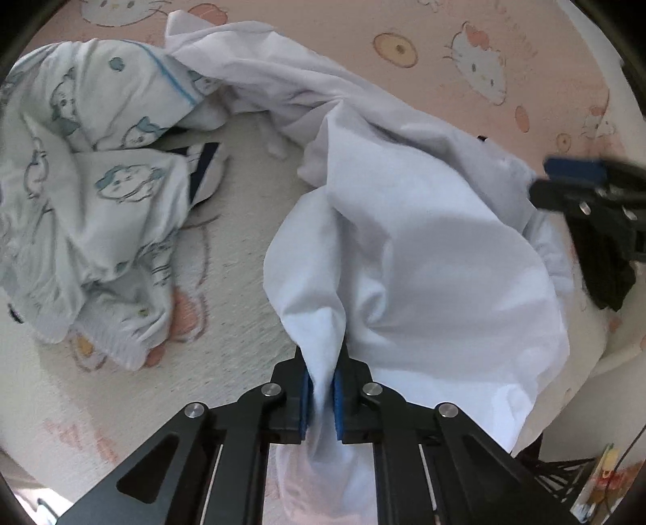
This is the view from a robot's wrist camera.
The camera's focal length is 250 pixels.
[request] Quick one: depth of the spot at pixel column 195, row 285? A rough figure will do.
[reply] 143 millimetres
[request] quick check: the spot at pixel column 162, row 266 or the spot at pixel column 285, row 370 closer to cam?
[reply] the spot at pixel column 285, row 370
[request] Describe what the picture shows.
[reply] A black gripper reaches toward a crumpled white cloth, with a printed pale garment beside it, on a surface decorated with cartoon cats.
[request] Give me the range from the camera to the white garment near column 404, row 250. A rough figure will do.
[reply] 102 millimetres
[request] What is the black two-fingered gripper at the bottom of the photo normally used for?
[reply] Grasping and moving objects
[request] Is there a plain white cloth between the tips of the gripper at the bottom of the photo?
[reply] Yes, there is
